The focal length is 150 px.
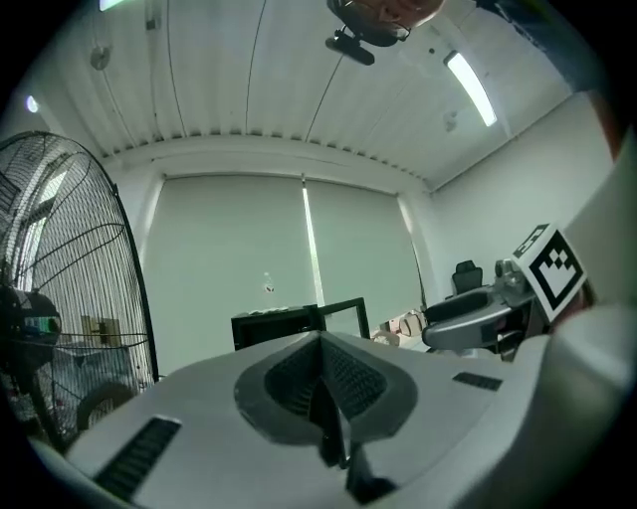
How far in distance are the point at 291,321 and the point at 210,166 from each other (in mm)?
2056

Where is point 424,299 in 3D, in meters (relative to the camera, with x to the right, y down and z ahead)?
(1.815, 0.753, 2.182)

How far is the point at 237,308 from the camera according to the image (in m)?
1.269

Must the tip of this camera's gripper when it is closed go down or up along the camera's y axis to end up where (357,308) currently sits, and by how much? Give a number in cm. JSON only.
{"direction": "down", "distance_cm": 28.5}

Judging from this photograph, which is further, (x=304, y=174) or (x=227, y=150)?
(x=304, y=174)

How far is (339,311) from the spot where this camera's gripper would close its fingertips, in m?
0.718

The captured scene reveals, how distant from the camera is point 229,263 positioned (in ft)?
4.458

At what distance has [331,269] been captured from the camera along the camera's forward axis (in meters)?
1.726

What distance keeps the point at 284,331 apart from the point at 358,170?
2.430m

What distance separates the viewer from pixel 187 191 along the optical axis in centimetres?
139.1

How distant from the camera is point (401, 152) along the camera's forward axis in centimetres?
205.0

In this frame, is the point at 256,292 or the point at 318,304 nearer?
the point at 256,292

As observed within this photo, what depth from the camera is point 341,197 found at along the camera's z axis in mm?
2132

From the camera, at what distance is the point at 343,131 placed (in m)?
1.679

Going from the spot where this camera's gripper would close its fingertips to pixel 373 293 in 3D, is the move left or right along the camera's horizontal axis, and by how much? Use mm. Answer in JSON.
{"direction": "right", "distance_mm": 718}

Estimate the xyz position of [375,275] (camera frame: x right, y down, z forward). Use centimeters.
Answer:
(78.2, 27.4, 193.5)

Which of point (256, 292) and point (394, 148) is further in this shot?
point (394, 148)

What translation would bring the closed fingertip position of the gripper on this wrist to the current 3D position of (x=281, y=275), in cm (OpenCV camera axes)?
(-38.2, 15.5, 139.5)

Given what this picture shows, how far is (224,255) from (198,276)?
32.7cm

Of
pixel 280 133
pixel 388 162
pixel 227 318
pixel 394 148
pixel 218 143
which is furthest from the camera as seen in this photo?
pixel 388 162

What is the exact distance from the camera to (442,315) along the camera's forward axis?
0.178m

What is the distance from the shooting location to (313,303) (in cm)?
153.2

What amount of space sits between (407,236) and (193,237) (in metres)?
3.141

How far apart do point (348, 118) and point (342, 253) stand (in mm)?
1745

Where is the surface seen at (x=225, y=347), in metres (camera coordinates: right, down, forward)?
(-0.847, 0.847, 1.123)

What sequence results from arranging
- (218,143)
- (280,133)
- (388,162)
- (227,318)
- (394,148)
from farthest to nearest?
1. (388,162)
2. (394,148)
3. (280,133)
4. (218,143)
5. (227,318)

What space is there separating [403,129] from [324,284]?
2437mm
